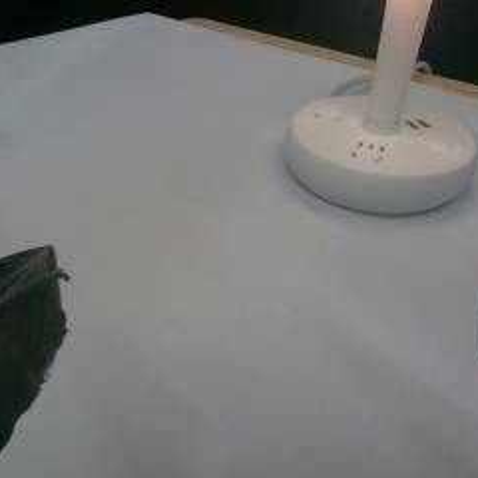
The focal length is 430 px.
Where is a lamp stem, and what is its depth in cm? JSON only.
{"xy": [393, 94], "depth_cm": 25.1}
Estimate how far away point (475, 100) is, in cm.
38.7
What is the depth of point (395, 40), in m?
0.233
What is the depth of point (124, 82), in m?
0.420
